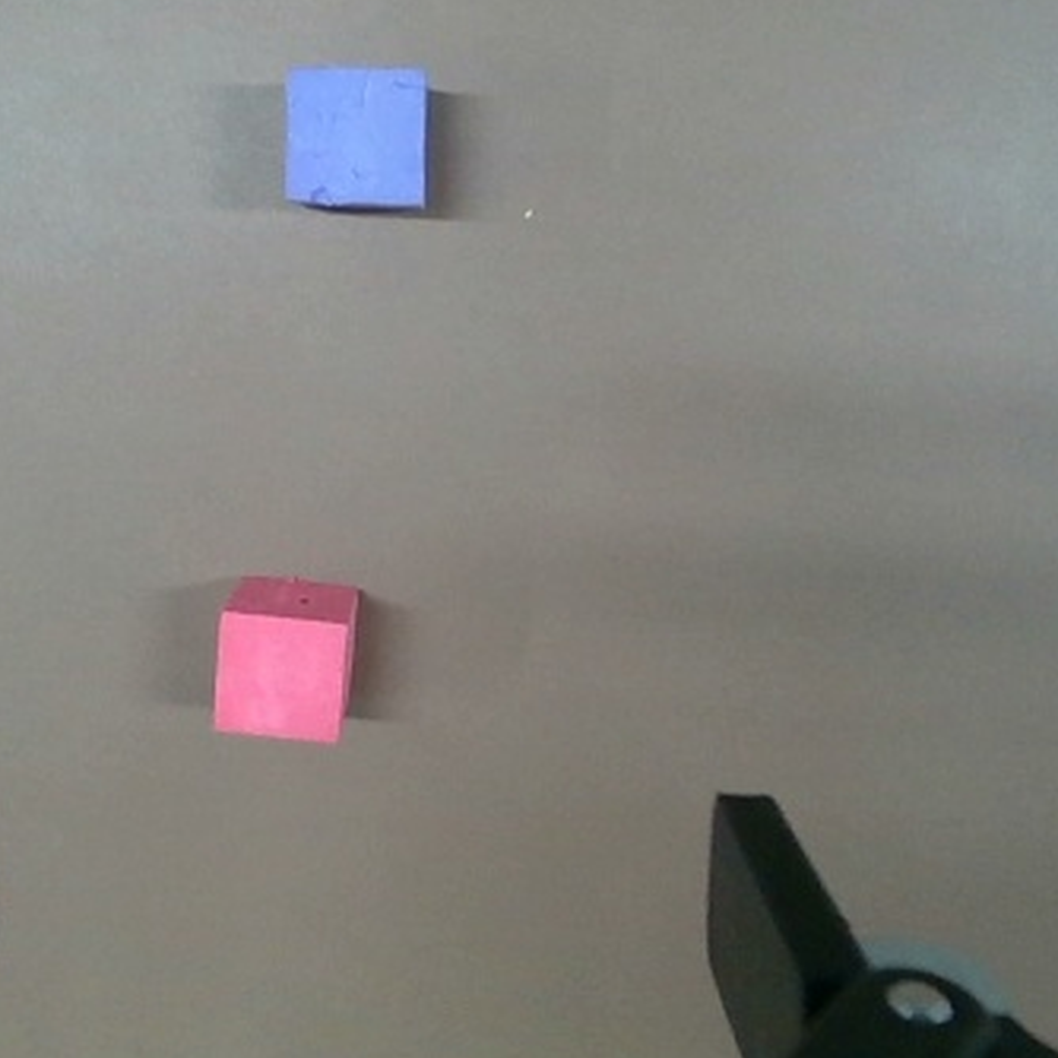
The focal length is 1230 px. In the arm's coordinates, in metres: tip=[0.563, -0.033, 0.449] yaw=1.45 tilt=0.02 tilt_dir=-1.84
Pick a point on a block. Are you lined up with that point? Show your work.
Block: at (286, 631)
Spot straight below the gripper: (424, 447)
Gap right in the picture ≈ -0.064 m
Gap up in the picture ≈ -0.078 m
Picture right, in the arm's axes = (cos(yaw), sin(yaw)) = (cos(1.45), sin(1.45)) = (0.121, 0.993)
Picture up, in the arm's axes = (-sin(yaw), cos(yaw)) = (-0.993, 0.121)
Move = gap right × picture right + gap up × picture up = -0.064 × (0.121, 0.993) + (-0.078) × (-0.993, 0.121) = (0.070, -0.073) m
New position = tip + move = (0.563, -0.033) + (0.070, -0.073) = (0.633, -0.106) m
Distance to move = √(0.070² + (-0.073)²) = 0.101 m
Lined up (within 0.02 m)? 0.101 ≥ 0.02, so no
